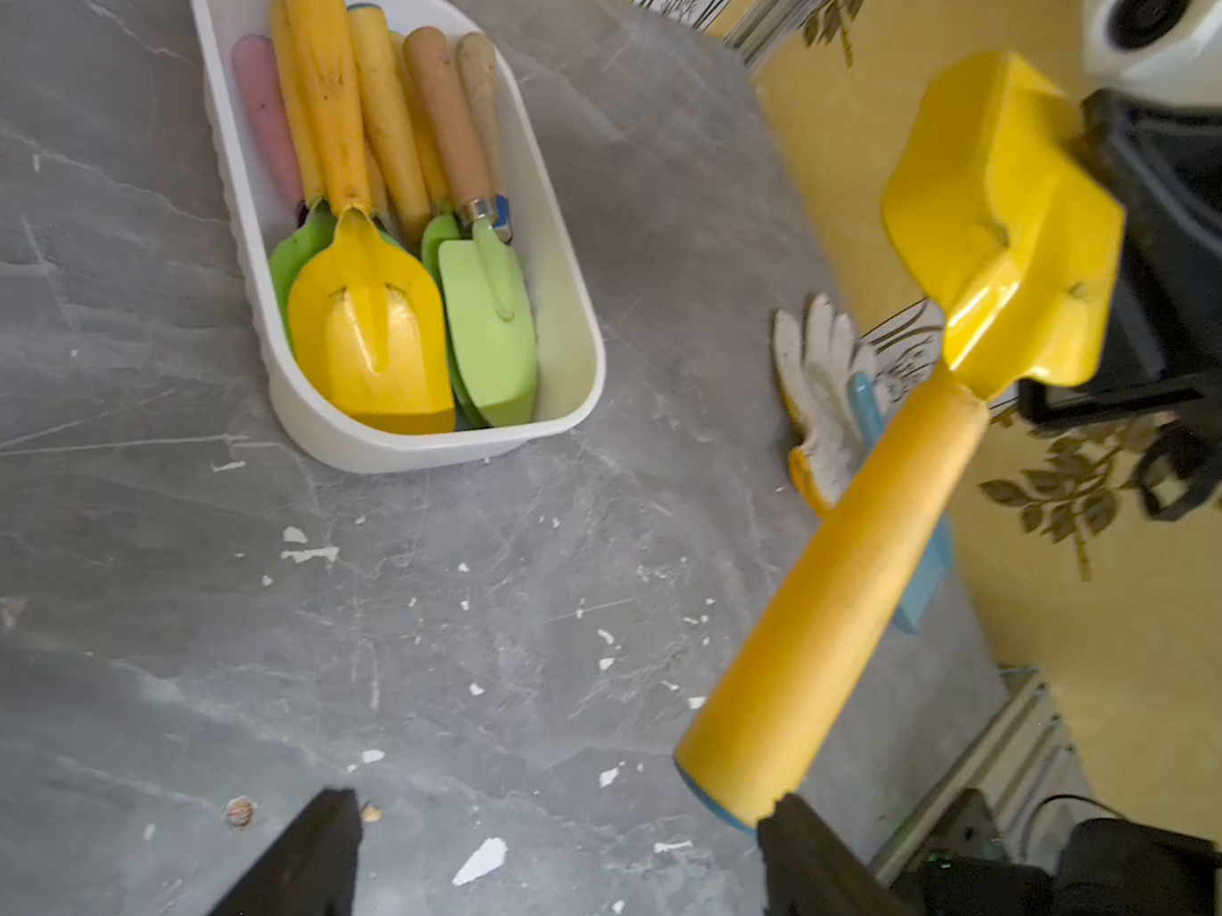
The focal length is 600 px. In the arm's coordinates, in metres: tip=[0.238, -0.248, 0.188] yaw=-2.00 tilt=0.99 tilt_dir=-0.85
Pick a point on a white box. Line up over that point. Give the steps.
White box: at (392, 450)
Where the gripper would land: (302, 786)
Offset right in the image ≈ 0.004 m
Offset up in the image ≈ 0.114 m
Image right, in the arm's axes = (cos(yaw), sin(yaw)) = (cos(-2.00), sin(-2.00)) = (-0.416, -0.909)
Image up, in the arm's axes = (-sin(yaw), cos(yaw)) = (0.909, -0.416)
Move = offset right × image right + offset up × image up = 0.004 × (-0.416, -0.909) + 0.114 × (0.909, -0.416) = (0.102, -0.051) m
Goal = tip + move = (0.238, -0.248) + (0.102, -0.051) = (0.340, -0.299) m
Distance to move = √(0.102² + (-0.051)²) = 0.114 m
Lined up before the move (within 0.02 m)? 0.114 ≥ 0.02, so no
